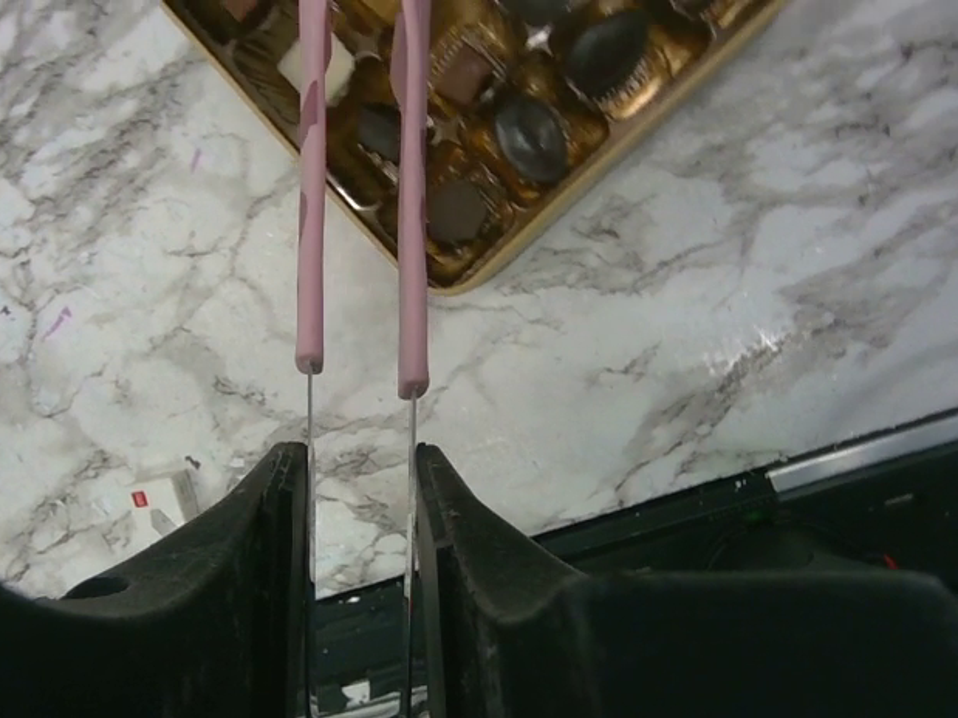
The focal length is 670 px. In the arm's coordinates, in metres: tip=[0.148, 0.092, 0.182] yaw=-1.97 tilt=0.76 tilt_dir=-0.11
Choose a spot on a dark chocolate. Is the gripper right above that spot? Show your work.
Dark chocolate: pixel (530, 132)
Going straight down, the gripper lands at: (473, 363)
Gap right in the image: about 0.027 m
Gap up in the image: about 0.092 m
Image right, in the arm's axes = (cos(yaw), sin(yaw)) = (cos(-1.97), sin(-1.97)) = (-0.389, -0.921)
Image up, in the arm's axes = (-sin(yaw), cos(yaw)) = (0.921, -0.389)
Move = gap right * image right + gap up * image up = 0.027 * (-0.389, -0.921) + 0.092 * (0.921, -0.389) = (0.074, -0.061) m
New position = tip + move = (0.148, 0.092) + (0.074, -0.061) = (0.222, 0.031) m
Distance to move = sqrt(0.074^2 + (-0.061)^2) = 0.096 m
Lined up (within 0.02 m)? 0.096 >= 0.02, so no
